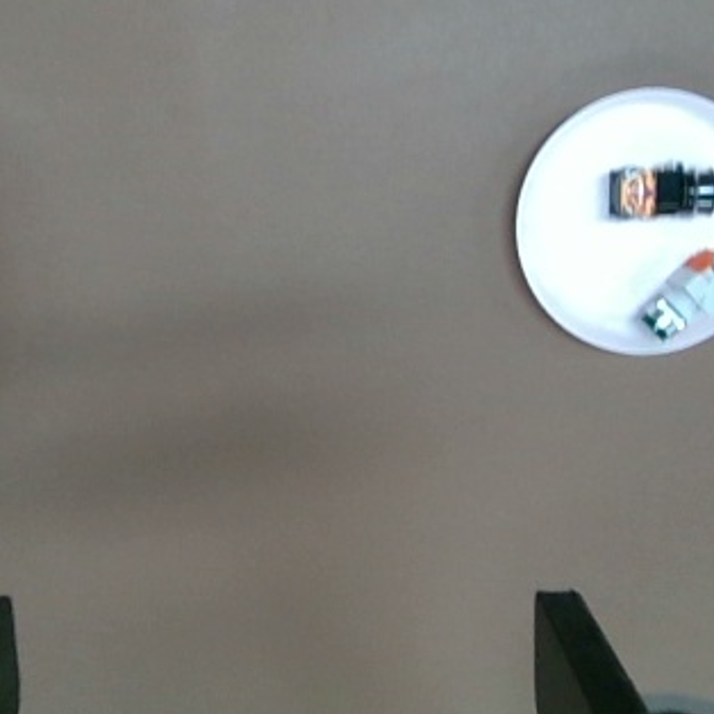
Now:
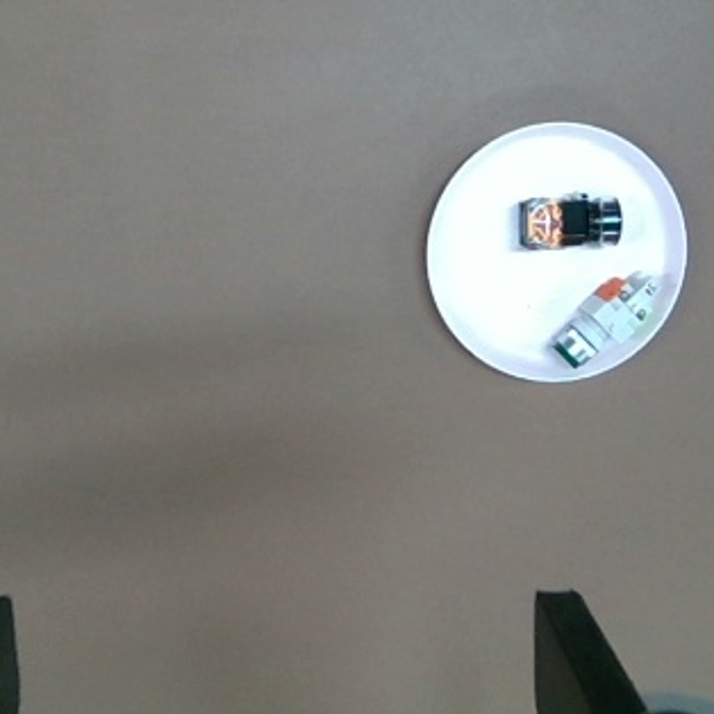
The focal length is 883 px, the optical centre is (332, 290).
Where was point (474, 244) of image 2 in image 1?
[563, 212]
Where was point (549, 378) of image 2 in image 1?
[635, 350]
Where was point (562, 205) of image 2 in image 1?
[657, 175]
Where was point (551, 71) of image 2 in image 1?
[647, 37]
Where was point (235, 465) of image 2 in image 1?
[314, 430]
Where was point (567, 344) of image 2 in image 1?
[655, 315]
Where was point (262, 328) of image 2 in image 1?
[345, 294]
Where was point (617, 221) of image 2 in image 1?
[712, 192]
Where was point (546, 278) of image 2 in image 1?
[636, 248]
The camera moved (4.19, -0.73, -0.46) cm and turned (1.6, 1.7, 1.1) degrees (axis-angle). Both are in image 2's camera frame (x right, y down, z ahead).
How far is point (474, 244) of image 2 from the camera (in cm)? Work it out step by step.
Match in image 1: (563, 212)
Lens distortion: small
Without the rotation = (563, 212) rotated by (-1.6, -1.7, -1.1) degrees = (533, 233)
Parallax in x = 533 - 474 = 59 px
Pixels from centre = 533 - 332 = 201 px
Depth = (focal length · move right - pixels from centre · move ahead) / parallax = (883 · 4.19 - 201 · (-0.46)) / 59 = (3699.77 - (-92.46)) / 59 = 3792.23 / 59 = 64.3 cm
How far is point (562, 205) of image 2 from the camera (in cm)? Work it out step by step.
Match in image 1: (657, 175)
Lens distortion: small
Without the rotation = (657, 175) rotated by (-1.6, -1.7, -1.1) degrees = (625, 195)
Parallax in x = 625 - 562 = 63 px
Pixels from centre = 625 - 332 = 293 px
Depth = (focal length · move right - pixels from centre · move ahead) / parallax = (883 · 4.19 - 293 · (-0.46)) / 63 = (3699.77 - (-134.78)) / 63 = 3834.55 / 63 = 60.9 cm
